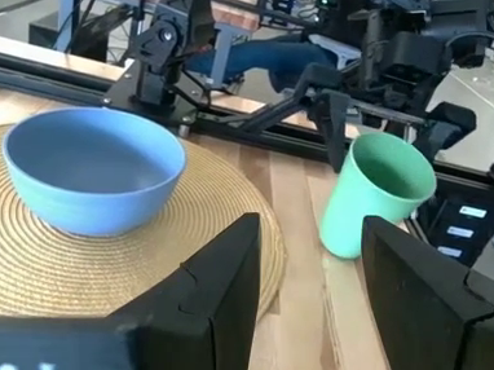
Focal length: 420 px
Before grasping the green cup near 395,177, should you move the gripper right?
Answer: yes
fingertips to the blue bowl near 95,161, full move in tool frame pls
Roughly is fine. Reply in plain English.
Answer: You'd move 20 centimetres left, 9 centimetres down and 30 centimetres forward.
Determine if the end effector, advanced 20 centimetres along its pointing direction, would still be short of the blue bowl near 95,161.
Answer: yes
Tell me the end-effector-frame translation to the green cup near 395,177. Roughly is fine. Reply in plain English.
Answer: In the end effector's own frame, reaching the green cup near 395,177 takes a move of 10 centimetres right, 10 centimetres down and 29 centimetres forward.
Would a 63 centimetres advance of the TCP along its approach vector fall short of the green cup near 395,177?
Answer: no
